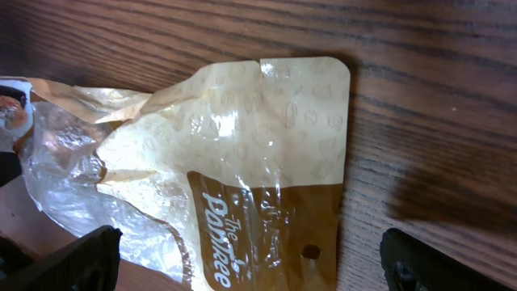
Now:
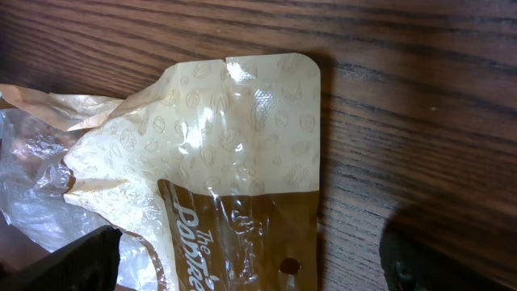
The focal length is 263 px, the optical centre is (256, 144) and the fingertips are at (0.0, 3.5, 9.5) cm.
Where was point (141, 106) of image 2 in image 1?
[175, 103]
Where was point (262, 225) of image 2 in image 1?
[289, 215]
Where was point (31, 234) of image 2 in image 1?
[62, 220]
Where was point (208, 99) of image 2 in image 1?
[242, 98]
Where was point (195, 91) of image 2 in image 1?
[230, 91]
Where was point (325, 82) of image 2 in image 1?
[352, 83]
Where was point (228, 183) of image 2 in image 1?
[258, 176]
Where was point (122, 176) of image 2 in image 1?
[152, 168]
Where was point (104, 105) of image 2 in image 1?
[130, 99]
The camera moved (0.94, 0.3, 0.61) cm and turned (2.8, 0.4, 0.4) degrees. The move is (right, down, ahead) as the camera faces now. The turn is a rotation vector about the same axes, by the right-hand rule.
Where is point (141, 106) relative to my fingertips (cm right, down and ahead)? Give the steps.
Same point in image 1: (175, 103)
Lens distortion: small
Without the rotation = (175, 103) rotated by (-2.8, -0.4, -0.4) degrees = (173, 117)
Shift in x = 173 - 141 = 32 px
Pixels from centre = 173 - 256 = -83 px
Depth = (focal length * move right - pixels from centre * move ahead) / shift = (263 * 0.94 - (-83) * 0.61) / 32 = (247.22 - (-50.63)) / 32 = 297.85 / 32 = 9.3 cm
Right of the camera = (x - centre x) * depth / focal length = (141 - 256) * 9.3 / 263 = -4.1 cm
Down from the camera = (y - centre y) * depth / focal length = (106 - 144) * 9.3 / 263 = -1.3 cm
From the fingertips = (right, down, depth) - fingertips = (-4.1, -1.3, 9.3) - (0.0, 3.5, 9.5) = (-4.1, -4.8, -0.2) cm
Between the fingers? no
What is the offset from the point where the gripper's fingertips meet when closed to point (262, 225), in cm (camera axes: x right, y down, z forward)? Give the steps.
Same point in image 1: (289, 215)
Lens distortion: small
Without the rotation = (289, 215) rotated by (-2.8, -0.4, -0.4) degrees = (288, 229)
Shift in x = 288 - 262 = 26 px
Pixels from centre = 288 - 256 = 32 px
Depth = (focal length * move right - pixels from centre * move ahead) / shift = (263 * 0.94 - 32 * 0.61) / 26 = (247.22 - 19.52) / 26 = 227.7 / 26 = 8.8 cm
Right of the camera = (x - centre x) * depth / focal length = (262 - 256) * 8.8 / 263 = 0.2 cm
Down from the camera = (y - centre y) * depth / focal length = (225 - 144) * 8.8 / 263 = 2.7 cm
From the fingertips = (right, down, depth) - fingertips = (0.2, 2.7, 8.8) - (0.0, 3.5, 9.5) = (0.2, -0.8, -0.7) cm
Between the fingers? yes
